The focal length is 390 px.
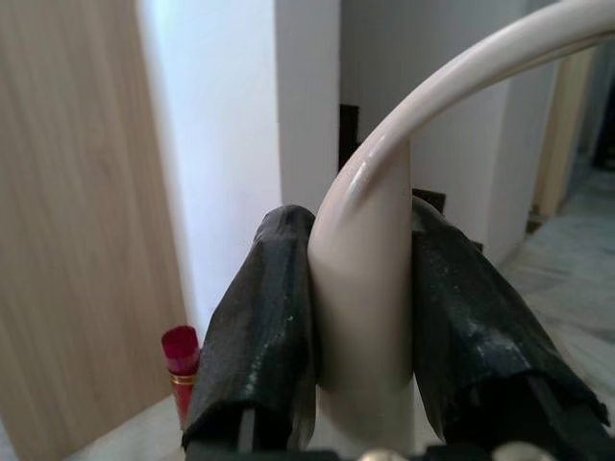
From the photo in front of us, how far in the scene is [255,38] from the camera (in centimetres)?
57.2

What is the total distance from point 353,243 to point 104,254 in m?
0.922

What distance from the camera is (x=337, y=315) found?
68mm

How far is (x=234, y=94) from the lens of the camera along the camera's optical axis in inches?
25.35

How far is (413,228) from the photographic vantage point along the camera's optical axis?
0.070m

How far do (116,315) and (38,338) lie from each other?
0.153 m

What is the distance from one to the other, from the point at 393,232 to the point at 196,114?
0.742 m

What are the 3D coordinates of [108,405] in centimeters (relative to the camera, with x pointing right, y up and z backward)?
(-47.9, -44.4, -95.9)

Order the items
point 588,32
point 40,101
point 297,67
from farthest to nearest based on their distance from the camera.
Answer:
point 40,101
point 297,67
point 588,32

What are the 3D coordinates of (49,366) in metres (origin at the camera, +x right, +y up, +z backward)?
(-0.546, -0.305, -0.843)

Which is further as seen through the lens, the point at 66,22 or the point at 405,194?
the point at 66,22

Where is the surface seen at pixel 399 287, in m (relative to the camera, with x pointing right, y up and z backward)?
(0.016, -0.011, -0.067)

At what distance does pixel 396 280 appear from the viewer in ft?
0.217

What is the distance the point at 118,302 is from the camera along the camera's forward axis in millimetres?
912

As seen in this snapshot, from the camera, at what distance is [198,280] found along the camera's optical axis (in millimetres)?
933

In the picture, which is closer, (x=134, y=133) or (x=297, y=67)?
(x=297, y=67)

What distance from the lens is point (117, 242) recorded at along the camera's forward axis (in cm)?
88.1

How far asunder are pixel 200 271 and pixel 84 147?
13.95 inches

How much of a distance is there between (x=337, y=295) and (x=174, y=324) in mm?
1062

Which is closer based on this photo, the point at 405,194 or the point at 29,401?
the point at 405,194

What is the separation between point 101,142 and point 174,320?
0.484m

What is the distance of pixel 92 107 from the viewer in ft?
2.604

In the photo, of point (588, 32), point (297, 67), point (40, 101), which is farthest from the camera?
point (40, 101)
